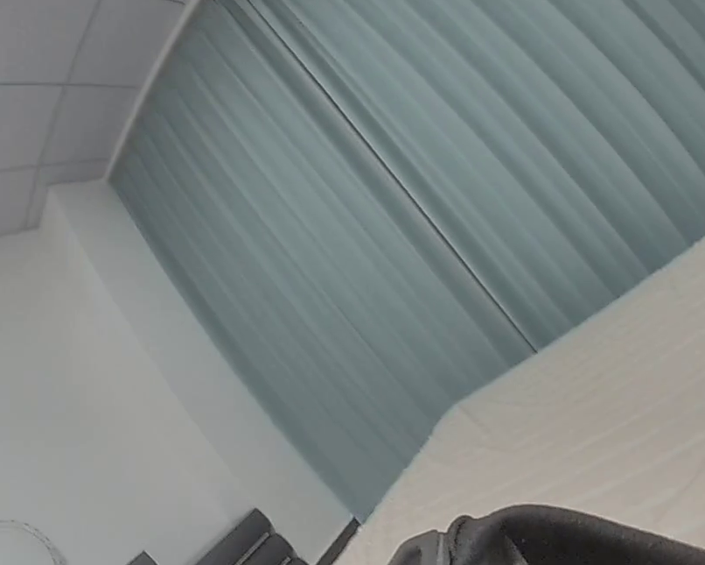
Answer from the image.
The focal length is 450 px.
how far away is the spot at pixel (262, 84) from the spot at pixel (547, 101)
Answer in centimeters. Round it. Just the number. 144
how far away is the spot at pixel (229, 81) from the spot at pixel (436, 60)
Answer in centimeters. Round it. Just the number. 120
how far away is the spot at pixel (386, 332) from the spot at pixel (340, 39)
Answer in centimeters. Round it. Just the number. 141
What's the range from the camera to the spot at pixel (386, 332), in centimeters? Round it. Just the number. 224
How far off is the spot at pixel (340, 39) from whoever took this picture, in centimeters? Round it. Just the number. 199
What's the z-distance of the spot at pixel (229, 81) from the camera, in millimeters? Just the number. 2389
